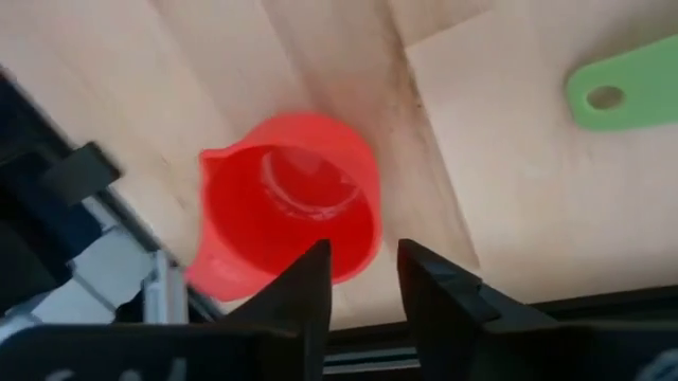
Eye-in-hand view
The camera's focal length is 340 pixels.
The distance between the lens and the red cup @ <288, 207> is 18.3 cm.
The distance between the lens and the point at <379, 149> is 16.1 cm.
The distance between the lens and the point at <550, 242> is 17.1 cm.
The distance between the lens and the point at <375, 253> is 13.4 cm.
The distance between the lens and the point at <166, 185> is 20.2 cm.
The distance between the lens and the point at <226, 113> is 16.7 cm.
